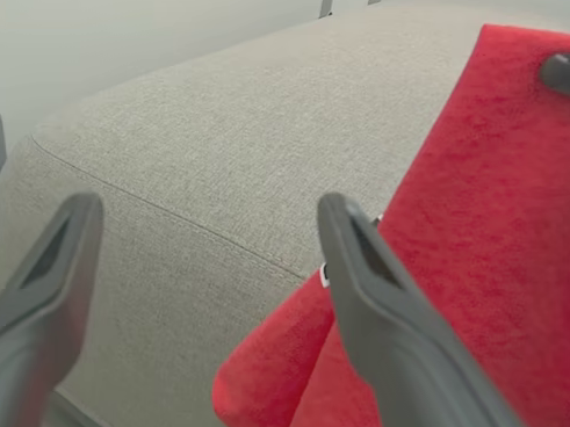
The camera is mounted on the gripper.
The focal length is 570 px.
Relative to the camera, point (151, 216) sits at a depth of fifteen inches.
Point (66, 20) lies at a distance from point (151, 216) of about twenty inches.
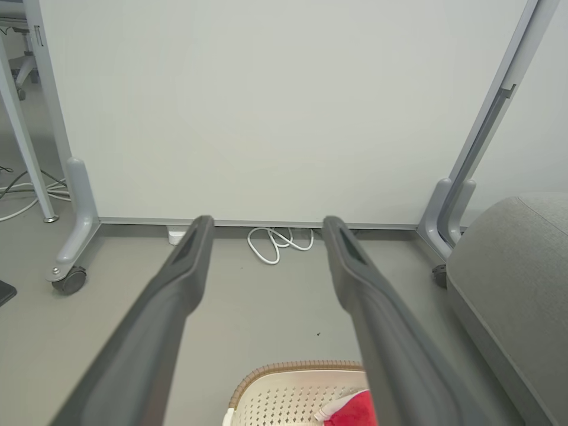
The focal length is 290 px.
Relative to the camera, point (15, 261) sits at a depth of twenty-seven inches.
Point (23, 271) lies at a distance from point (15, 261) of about two inches.
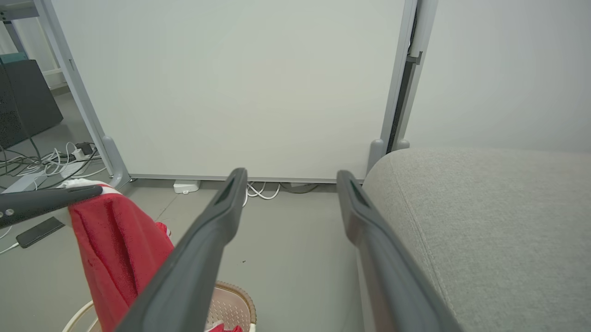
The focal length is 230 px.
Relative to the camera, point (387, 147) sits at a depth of thirty inches.
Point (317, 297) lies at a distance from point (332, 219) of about ten inches.
